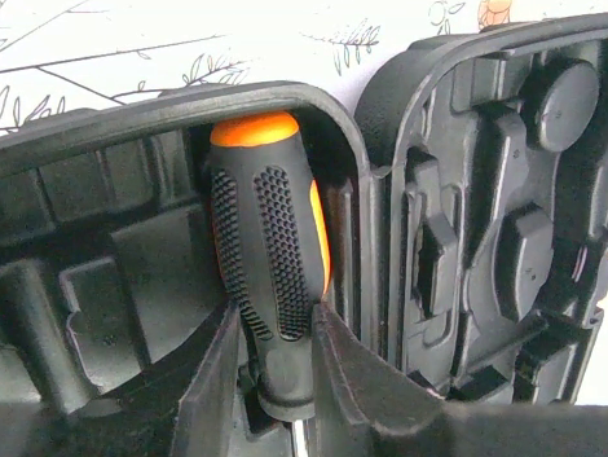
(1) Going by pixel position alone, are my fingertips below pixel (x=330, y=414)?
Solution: No.
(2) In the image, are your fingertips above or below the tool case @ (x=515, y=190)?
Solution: The fingertips appear below the tool case @ (x=515, y=190) in the image.
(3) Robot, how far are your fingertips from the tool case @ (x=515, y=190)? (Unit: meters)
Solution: The tool case @ (x=515, y=190) is 0.116m away.
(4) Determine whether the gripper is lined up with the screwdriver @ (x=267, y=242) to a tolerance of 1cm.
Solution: no
